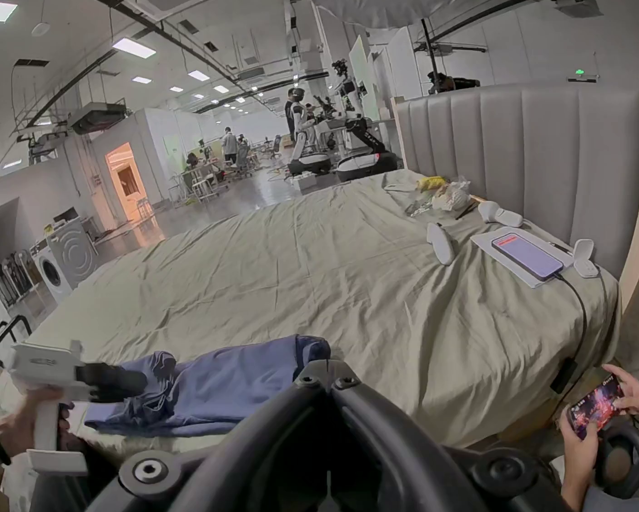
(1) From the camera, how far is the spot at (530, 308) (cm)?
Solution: Depth: 31.8 centimeters.
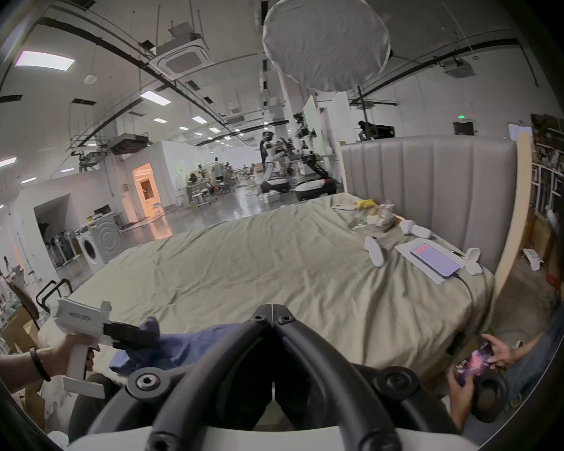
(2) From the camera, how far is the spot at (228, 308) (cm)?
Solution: Depth: 43.9 centimeters.
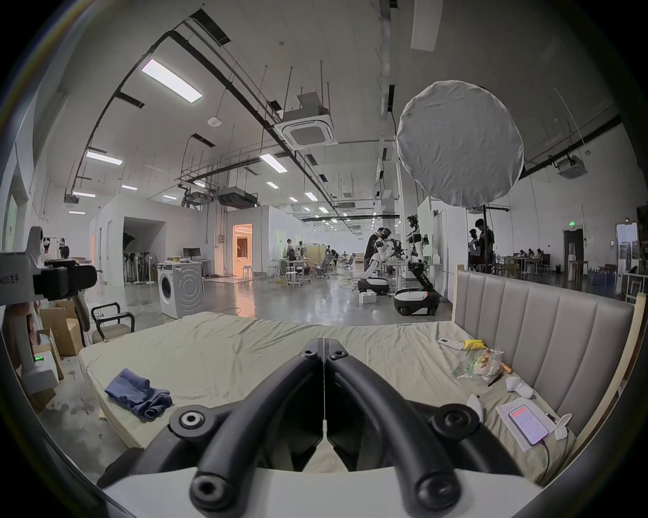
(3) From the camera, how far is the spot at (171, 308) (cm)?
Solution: Depth: 222.7 centimeters.
